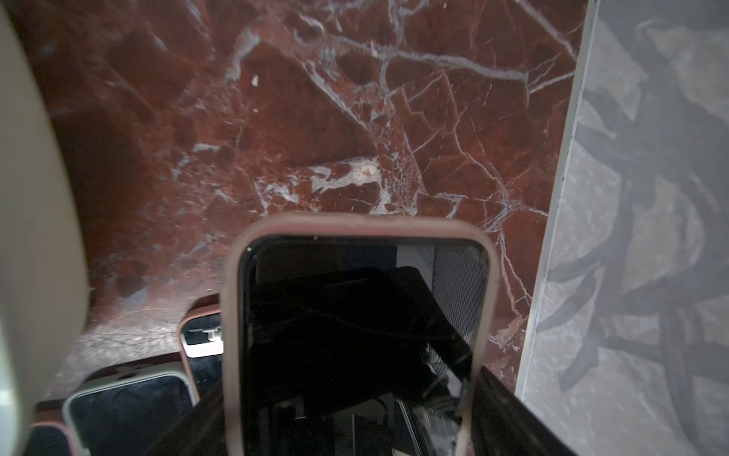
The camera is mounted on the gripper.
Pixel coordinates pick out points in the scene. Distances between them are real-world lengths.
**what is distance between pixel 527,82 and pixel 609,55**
0.122 meters

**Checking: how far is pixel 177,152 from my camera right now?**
0.154 meters

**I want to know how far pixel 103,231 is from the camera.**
0.153 meters

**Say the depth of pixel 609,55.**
0.241 meters

